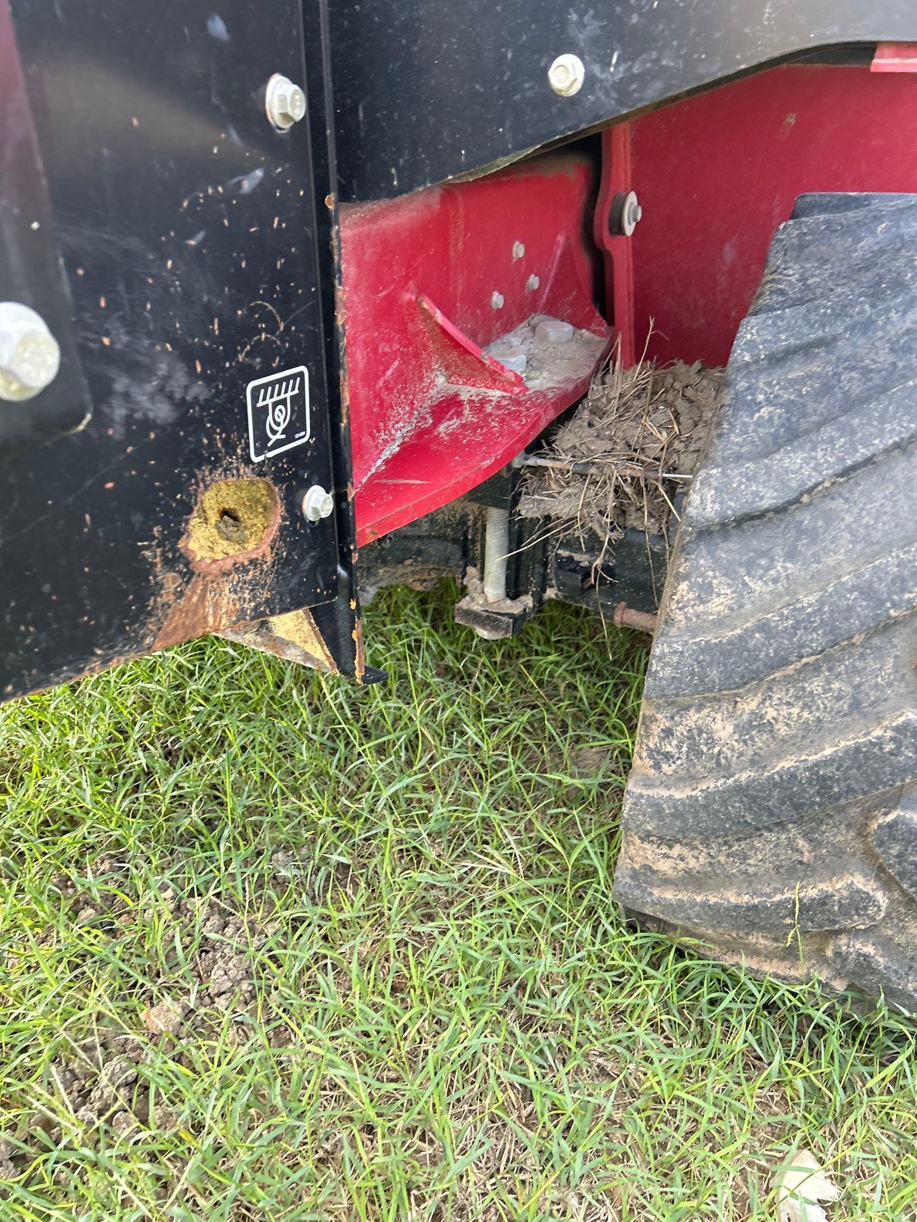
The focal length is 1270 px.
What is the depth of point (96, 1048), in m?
1.43
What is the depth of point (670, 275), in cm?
166.6
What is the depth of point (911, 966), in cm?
129.7
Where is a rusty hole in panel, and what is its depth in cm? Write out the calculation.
Location: (231, 523)
Endpoints: (192, 561), (272, 485)
Size in the image = √((272 - 192)² + (561 - 485)²) = 110 px
True size ≈ 10.1 cm
Distance = focal length × true size / size in the image = 1270 × 10.1 / 110 = 116.6 cm
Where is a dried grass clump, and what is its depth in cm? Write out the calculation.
Location: (626, 448)
Endpoints: (555, 519), (721, 370)
Size in the image = √((721 - 555)² + (519 - 370)²) = 223 px
True size ≈ 27.7 cm
Distance = focal length × true size / size in the image = 1270 × 27.7 / 223 = 157.8 cm
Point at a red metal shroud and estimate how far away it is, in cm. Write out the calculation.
Location: (453, 316)
Endpoints: (365, 540), (538, 159)
Size in the image = √((538 - 365)² + (540 - 159)²) = 418 px
True size ≈ 47.3 cm
Distance = focal length × true size / size in the image = 1270 × 47.3 / 418 = 143.7 cm
